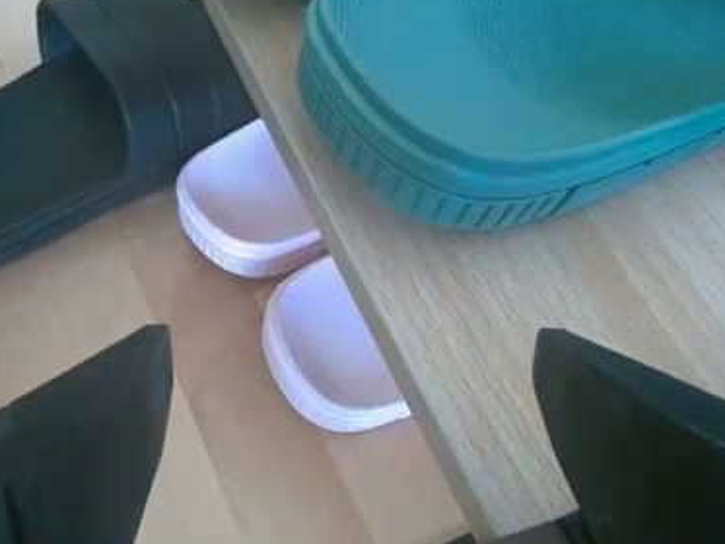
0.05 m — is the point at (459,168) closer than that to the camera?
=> No.
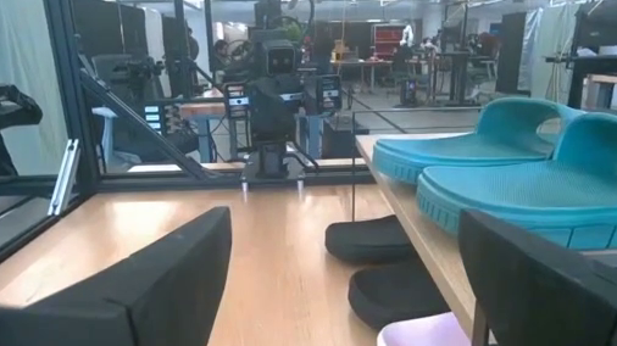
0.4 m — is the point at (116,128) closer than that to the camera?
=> No.
